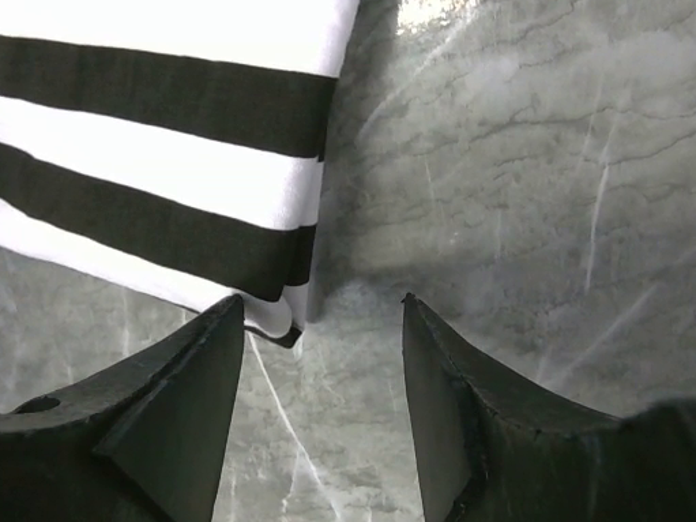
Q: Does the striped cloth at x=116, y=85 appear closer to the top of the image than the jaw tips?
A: Yes
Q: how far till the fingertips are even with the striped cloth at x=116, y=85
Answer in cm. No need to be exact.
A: Approximately 5 cm
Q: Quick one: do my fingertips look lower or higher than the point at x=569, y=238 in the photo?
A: Lower
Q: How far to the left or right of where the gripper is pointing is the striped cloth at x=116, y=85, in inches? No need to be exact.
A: Left by 2 in
